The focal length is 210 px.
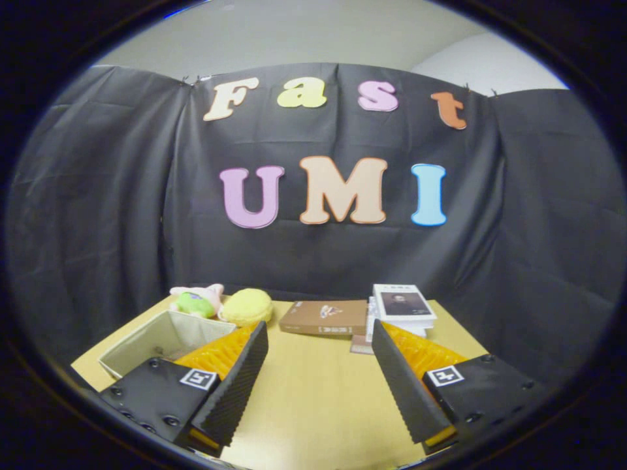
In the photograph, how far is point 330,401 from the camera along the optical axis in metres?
0.313

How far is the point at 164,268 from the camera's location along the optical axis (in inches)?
36.70

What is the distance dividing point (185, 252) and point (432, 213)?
3.940 feet

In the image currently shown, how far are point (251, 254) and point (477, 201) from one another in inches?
42.80

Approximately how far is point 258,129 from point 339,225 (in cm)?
66.9

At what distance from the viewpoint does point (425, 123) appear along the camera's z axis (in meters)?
0.786

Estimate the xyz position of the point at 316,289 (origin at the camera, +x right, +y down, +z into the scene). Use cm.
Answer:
(1.2, 28.0, 93.3)

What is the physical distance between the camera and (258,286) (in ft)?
3.160

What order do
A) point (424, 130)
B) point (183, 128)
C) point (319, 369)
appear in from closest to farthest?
point (319, 369) < point (424, 130) < point (183, 128)

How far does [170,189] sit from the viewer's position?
0.933 m

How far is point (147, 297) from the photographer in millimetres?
811

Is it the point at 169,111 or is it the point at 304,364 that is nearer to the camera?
the point at 304,364

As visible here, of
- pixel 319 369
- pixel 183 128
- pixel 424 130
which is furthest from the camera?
pixel 183 128

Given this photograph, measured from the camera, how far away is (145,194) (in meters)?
0.826

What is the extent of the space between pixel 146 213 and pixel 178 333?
783mm

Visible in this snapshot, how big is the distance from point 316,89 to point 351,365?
1.308 metres

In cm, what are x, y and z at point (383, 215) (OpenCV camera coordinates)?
(29.6, -9.9, 87.0)

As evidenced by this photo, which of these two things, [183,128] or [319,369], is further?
[183,128]

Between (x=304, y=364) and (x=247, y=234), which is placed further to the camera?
(x=247, y=234)

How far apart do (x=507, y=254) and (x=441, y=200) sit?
1.529ft

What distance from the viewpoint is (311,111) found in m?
0.869

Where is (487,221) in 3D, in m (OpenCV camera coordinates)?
(0.816, -0.084, 0.764)

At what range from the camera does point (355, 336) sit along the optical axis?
52.3cm
